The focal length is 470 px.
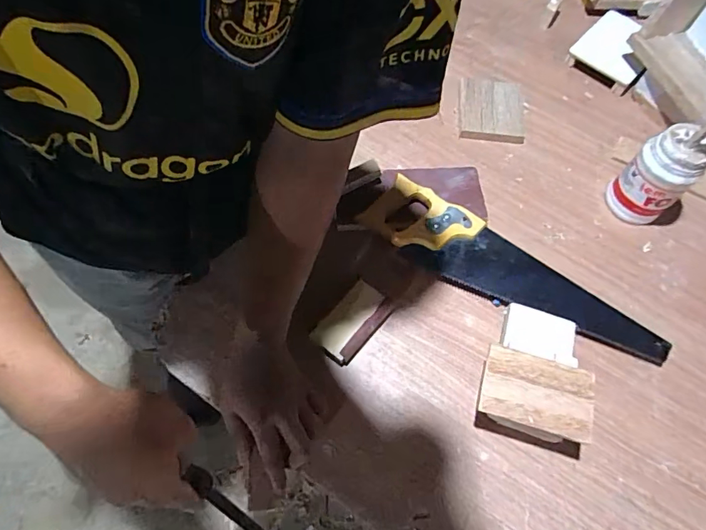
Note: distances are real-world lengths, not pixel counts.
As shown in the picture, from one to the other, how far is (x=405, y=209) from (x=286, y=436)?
33.3 centimetres

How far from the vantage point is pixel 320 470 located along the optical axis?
0.507 metres

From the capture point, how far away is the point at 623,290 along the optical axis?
619 millimetres

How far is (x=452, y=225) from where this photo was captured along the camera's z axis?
0.617m

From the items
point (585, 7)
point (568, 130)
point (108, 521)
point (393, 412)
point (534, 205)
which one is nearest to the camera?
point (393, 412)

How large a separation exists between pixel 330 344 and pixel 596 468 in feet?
1.076

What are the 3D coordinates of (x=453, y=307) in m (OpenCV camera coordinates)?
(0.127, 0.054, 0.600)

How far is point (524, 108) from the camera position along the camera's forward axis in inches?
29.24

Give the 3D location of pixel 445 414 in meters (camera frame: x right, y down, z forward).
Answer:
(0.107, 0.173, 0.547)

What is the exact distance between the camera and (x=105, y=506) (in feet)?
3.762

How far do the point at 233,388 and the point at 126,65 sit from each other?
13.18 inches

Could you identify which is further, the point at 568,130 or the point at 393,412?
the point at 568,130

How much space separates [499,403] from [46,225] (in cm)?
53.1

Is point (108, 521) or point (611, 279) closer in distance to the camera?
point (611, 279)

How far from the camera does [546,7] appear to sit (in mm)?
836

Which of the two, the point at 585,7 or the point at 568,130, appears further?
the point at 585,7

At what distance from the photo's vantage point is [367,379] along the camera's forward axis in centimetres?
56.4

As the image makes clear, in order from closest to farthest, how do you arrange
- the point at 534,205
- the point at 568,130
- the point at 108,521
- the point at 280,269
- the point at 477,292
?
1. the point at 280,269
2. the point at 477,292
3. the point at 534,205
4. the point at 568,130
5. the point at 108,521

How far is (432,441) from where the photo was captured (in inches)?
20.99

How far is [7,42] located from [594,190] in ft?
2.253

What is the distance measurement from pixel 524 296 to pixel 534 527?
10.04 inches

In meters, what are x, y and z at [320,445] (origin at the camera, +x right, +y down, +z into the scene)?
(-0.035, 0.197, 0.517)

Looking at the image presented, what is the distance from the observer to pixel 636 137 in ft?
2.356
